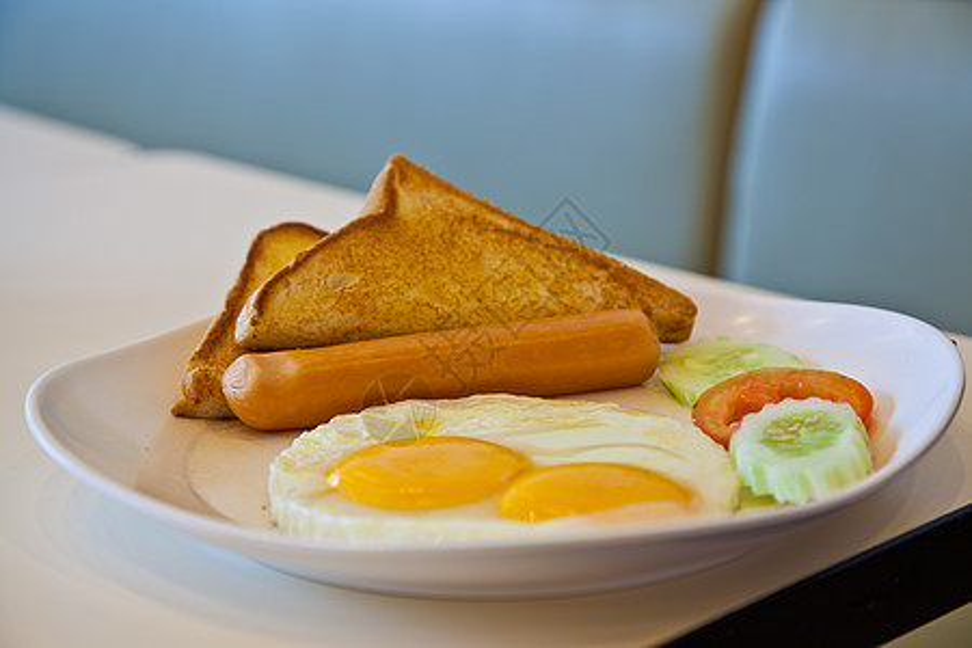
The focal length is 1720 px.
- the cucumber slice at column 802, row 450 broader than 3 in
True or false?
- False.
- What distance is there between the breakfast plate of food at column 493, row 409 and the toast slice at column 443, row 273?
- 3.2 in.
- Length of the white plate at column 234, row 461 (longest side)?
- 9.5 in.
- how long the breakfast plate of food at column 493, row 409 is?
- 10.4 in.
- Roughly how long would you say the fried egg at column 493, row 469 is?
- 4.6 in.
